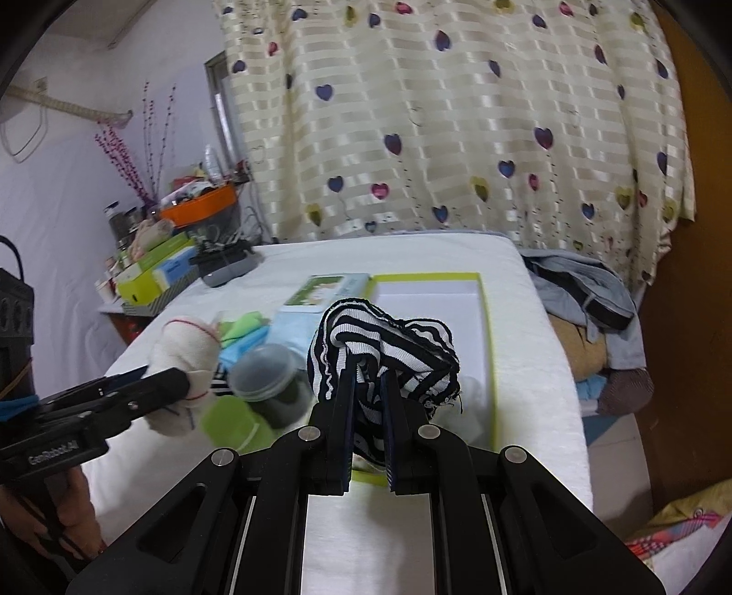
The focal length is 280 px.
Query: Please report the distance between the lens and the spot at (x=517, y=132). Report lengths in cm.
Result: The depth is 54.1 centimeters.
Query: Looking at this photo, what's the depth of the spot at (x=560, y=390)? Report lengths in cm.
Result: Close to 22.0 centimeters.
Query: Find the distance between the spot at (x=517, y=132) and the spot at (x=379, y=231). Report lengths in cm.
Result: 48.8 centimeters
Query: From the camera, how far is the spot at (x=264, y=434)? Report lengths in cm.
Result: Estimated at 22.2 centimeters.
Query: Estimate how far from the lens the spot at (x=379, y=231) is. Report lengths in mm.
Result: About 798 millimeters.
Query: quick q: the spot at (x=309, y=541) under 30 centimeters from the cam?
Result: yes
